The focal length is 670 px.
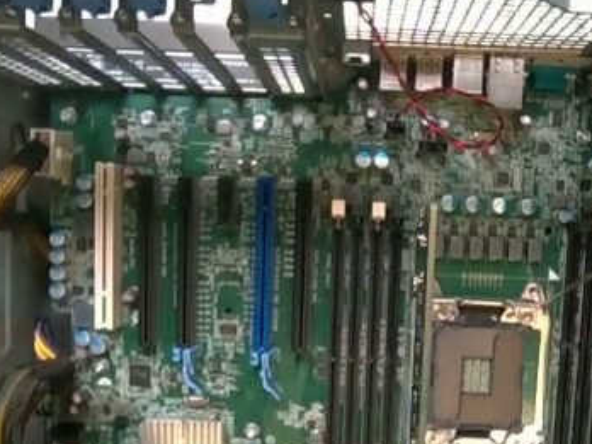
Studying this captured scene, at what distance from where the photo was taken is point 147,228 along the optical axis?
1.179ft

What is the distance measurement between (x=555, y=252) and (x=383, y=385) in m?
0.116

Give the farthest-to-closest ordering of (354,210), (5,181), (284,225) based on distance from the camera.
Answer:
1. (284,225)
2. (354,210)
3. (5,181)

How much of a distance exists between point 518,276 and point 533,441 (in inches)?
3.58

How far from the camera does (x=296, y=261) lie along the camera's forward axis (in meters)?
0.349

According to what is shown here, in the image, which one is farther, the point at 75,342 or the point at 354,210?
the point at 75,342

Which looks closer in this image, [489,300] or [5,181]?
[5,181]

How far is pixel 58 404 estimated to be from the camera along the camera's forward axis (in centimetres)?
35.2

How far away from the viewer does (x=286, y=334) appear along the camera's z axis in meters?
0.359

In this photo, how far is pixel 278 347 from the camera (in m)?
0.359

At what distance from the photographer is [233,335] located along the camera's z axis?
1.188 feet

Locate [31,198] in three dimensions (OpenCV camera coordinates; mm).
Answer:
(-136, -11, 363)

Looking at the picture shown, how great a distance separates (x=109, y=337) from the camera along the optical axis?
14.46 inches

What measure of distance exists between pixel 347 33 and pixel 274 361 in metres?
0.170

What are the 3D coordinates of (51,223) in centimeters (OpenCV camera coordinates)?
(-12.9, 0.2, 37.0)

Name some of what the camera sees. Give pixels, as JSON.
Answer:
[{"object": "ram", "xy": [422, 392]}]

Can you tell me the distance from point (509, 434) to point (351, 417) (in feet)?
0.285

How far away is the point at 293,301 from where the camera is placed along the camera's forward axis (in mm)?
350
